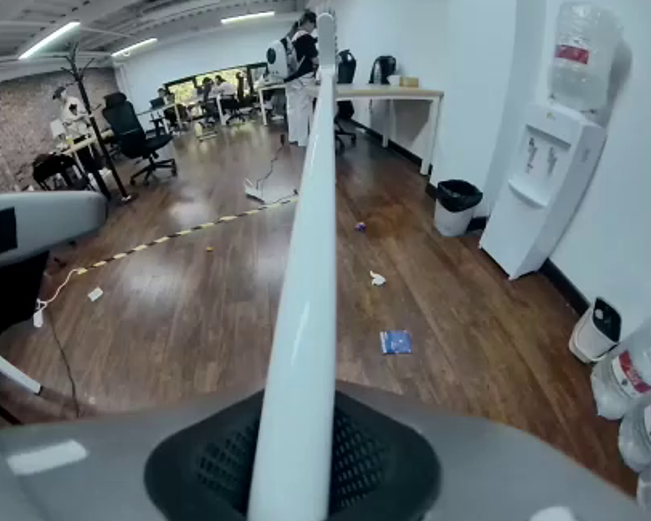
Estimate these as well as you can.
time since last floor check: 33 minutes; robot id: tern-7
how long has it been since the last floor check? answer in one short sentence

it's been 33 minutes since the last floor check.

Estimate the camera's range to the white scrap at (x=376, y=278). Use metres. Roughly is fine. Answer in JSON.

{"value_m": 1.2}

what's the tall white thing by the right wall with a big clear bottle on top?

it's a water dispenser.

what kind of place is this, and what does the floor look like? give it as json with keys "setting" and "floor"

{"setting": "office", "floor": "dark brown wood"}

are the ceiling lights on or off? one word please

on

